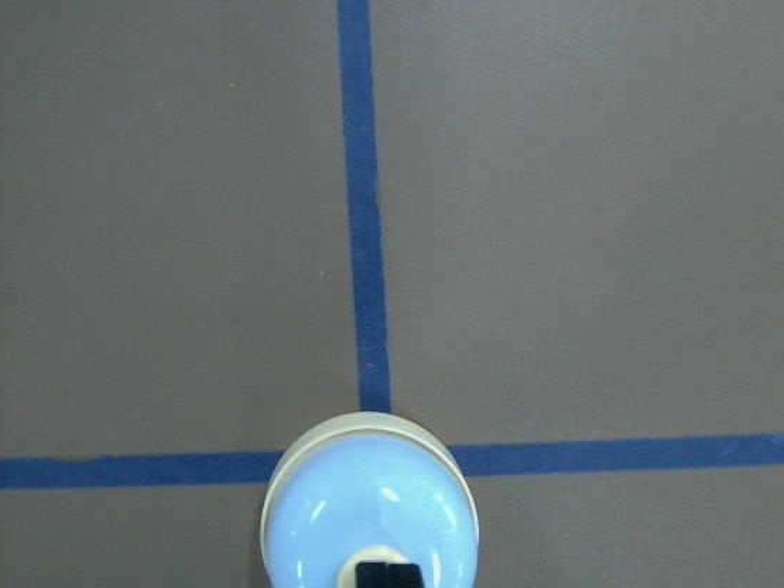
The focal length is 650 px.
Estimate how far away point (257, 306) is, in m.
0.206
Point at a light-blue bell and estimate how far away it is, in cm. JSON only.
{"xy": [367, 510], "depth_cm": 16.8}
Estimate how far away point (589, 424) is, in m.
0.204
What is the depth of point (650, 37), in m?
0.203
